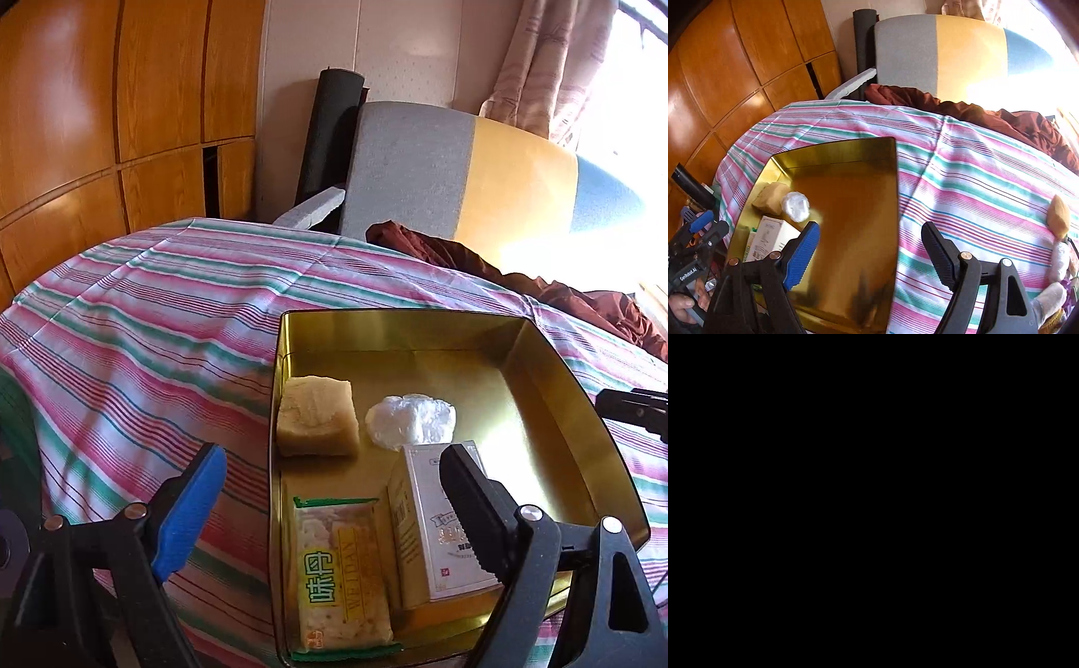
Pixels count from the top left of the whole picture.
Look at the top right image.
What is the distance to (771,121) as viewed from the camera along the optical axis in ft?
1.971

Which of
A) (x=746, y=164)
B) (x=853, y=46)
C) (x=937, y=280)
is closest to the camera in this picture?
(x=937, y=280)

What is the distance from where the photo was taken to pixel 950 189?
8.98 inches

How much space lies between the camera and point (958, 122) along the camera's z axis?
1.026ft

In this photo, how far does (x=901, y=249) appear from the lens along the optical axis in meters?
0.189

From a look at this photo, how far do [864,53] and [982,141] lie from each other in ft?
3.211

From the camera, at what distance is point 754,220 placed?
24.5cm

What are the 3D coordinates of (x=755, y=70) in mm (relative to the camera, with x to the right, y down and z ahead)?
(-671, -635, 571)

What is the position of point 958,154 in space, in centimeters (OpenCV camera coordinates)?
(17.0, -4.6, 26.5)

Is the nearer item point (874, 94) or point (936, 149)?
point (936, 149)

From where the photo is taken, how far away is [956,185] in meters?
0.227

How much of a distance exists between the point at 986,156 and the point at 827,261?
1.102ft

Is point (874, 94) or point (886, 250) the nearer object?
point (886, 250)

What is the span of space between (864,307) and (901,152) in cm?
26.1

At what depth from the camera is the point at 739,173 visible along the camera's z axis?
40.4cm

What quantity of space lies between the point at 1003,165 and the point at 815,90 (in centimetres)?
126.4

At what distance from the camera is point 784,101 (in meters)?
0.851

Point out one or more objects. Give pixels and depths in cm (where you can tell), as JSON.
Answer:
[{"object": "tan bun", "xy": [1059, 217]}, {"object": "gold tin", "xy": [832, 146], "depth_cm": 27.9}]
